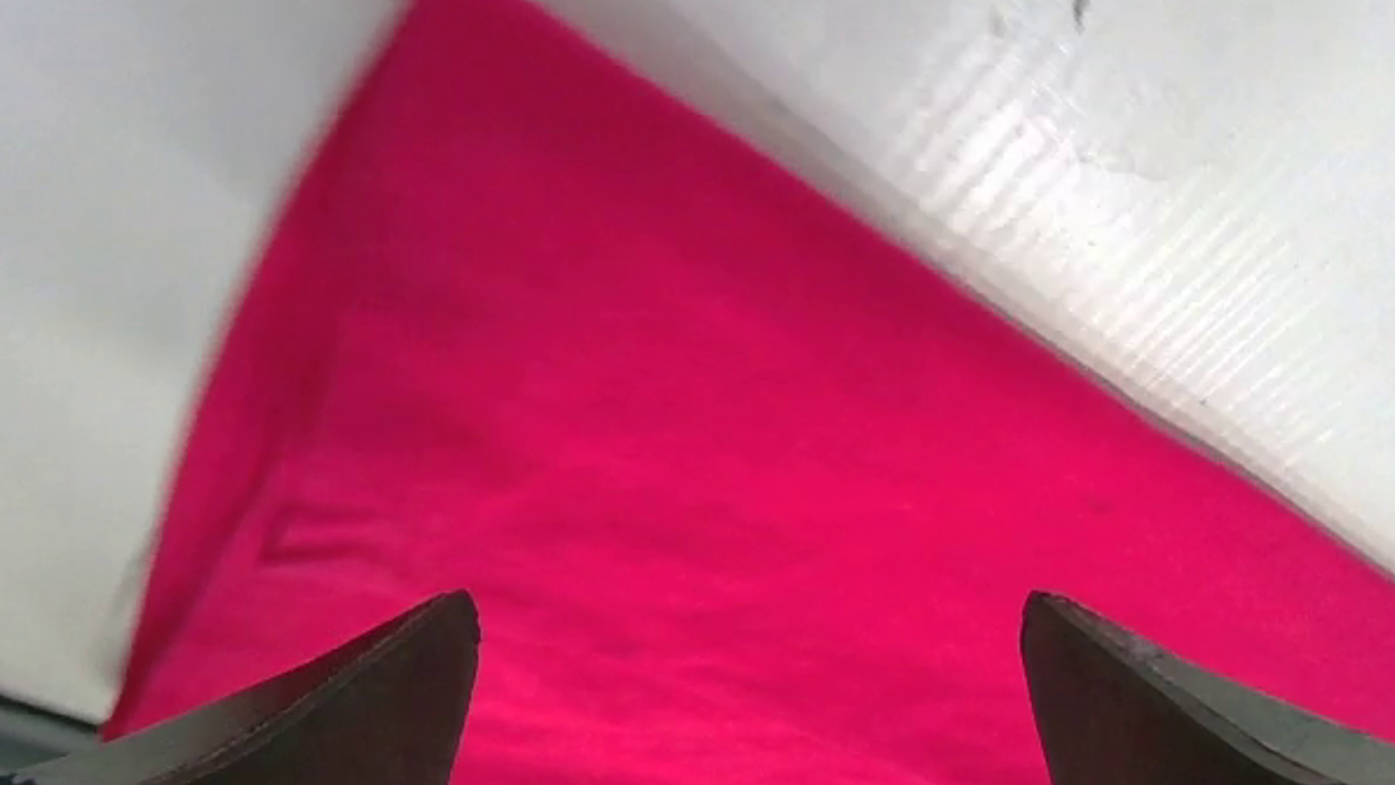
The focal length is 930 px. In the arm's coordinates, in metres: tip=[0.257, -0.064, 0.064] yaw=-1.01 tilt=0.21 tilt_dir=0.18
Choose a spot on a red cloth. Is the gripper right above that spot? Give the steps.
Red cloth: pixel (566, 362)
Spot straight below the gripper: (717, 432)
Gap right in the picture ≈ -0.029 m
Gap up in the picture ≈ 0.018 m
Picture right, in the arm's axes = (cos(yaw), sin(yaw)) = (cos(-1.01), sin(-1.01)) = (0.532, -0.847)
Picture up, in the arm's axes = (-sin(yaw), cos(yaw)) = (0.847, 0.532)
Move = gap right × picture right + gap up × picture up = -0.029 × (0.532, -0.847) + 0.018 × (0.847, 0.532) = (0.000, 0.034) m
Target = tip + move = (0.257, -0.064) + (0.000, 0.034) = (0.257, -0.030) m
Length of the move = √(0.000² + 0.034²) = 0.034 m
Lined up (within 0.02 m)? 0.034 ≥ 0.02, so no
